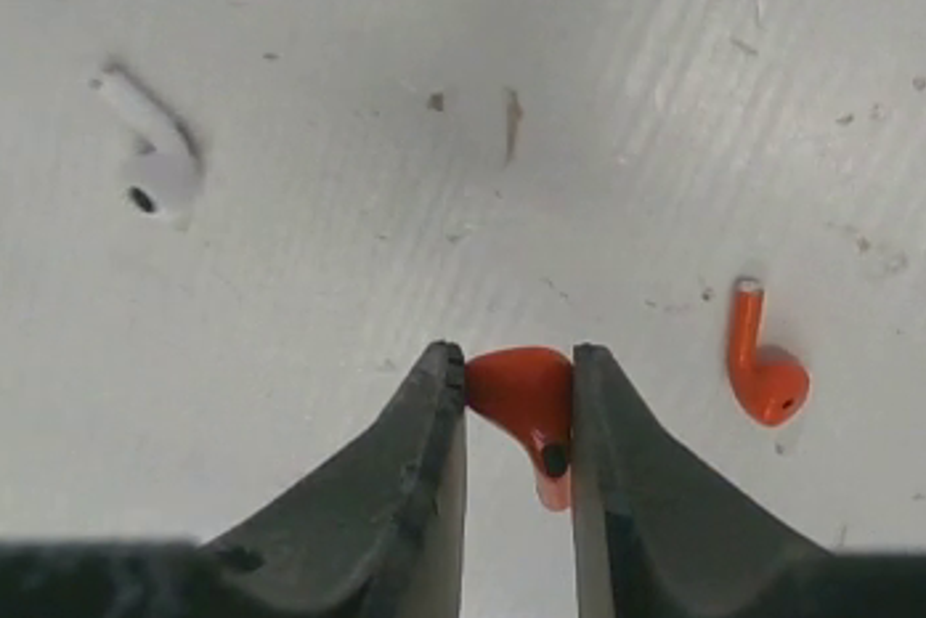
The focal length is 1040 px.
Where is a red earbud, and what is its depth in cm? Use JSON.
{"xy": [773, 385], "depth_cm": 22.8}
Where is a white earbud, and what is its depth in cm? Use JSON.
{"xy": [160, 179], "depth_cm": 20.8}
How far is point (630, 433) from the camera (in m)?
0.108
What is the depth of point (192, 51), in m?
0.212
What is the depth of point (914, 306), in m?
0.231
